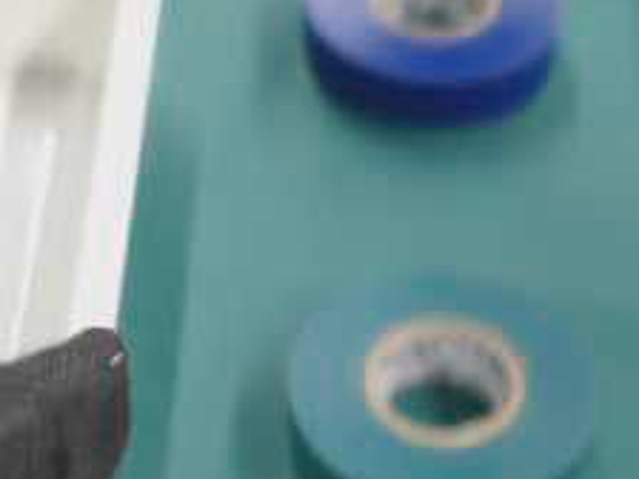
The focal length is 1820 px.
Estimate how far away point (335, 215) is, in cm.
48.0
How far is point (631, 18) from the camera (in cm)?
54.7
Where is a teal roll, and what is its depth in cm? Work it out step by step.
Pixel: (440, 389)
Opposite edges: (292, 406), (591, 406)
Size in the image = 591 - 292 = 299 px
Physical size ≈ 6.9 cm
Depth = focal length * physical size / size in the image = 1820 * 6.9 / 299 = 42.0 cm
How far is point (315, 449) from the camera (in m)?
0.406
